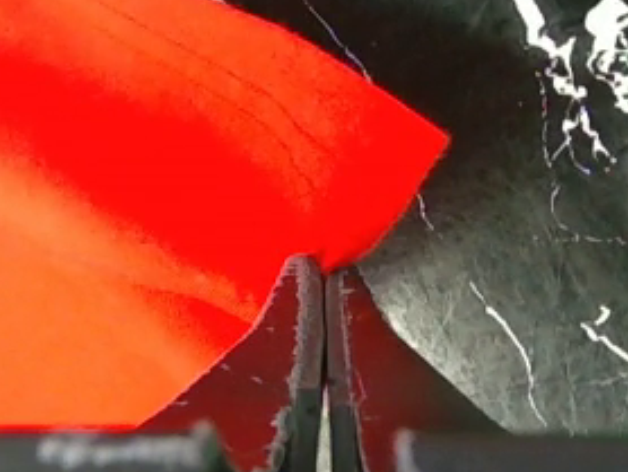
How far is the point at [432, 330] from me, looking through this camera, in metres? 0.310 metres
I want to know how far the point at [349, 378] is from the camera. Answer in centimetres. 9.6 centimetres
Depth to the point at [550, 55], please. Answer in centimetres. 27.9 centimetres
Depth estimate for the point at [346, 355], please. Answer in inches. 4.0 inches
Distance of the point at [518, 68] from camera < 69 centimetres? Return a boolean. True
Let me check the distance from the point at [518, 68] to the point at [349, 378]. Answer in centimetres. 21.0 centimetres
